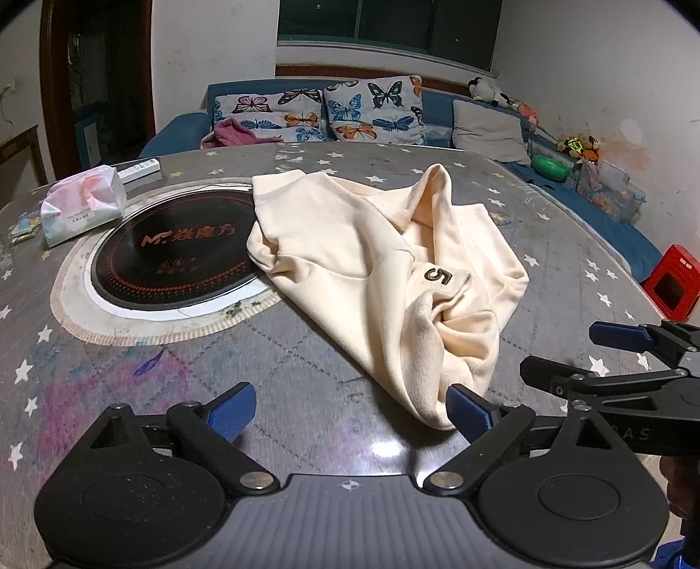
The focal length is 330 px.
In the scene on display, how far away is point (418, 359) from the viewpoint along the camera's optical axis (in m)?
0.176

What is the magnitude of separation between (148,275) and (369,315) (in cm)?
21.1

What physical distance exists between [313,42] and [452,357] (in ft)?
8.353

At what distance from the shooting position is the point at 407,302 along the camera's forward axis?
212mm

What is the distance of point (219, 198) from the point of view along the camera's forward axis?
0.384 metres

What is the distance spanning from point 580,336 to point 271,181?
15.85 inches

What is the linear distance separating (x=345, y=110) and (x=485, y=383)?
6.022ft

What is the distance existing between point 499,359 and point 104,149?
375.9 centimetres

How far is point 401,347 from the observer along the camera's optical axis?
0.190 m

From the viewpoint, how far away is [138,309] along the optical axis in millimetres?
233

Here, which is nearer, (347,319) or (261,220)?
(347,319)

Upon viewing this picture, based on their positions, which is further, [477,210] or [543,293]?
[477,210]

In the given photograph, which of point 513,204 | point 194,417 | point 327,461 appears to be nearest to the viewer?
point 194,417

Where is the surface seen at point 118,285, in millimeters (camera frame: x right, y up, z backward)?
(-222, 22, -253)

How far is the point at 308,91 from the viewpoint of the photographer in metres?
1.516

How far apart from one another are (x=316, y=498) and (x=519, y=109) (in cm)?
282.5

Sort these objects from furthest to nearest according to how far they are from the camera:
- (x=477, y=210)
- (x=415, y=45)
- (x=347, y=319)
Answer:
(x=415, y=45)
(x=477, y=210)
(x=347, y=319)

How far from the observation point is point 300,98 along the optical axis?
1.508 m

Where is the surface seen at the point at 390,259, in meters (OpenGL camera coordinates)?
(0.027, 0.034, -0.227)

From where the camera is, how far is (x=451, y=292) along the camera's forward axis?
0.211 m

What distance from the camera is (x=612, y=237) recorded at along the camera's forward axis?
4.004ft

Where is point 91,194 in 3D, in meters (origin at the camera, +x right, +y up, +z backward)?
(-0.321, 0.140, -0.286)

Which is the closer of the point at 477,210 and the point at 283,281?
the point at 283,281
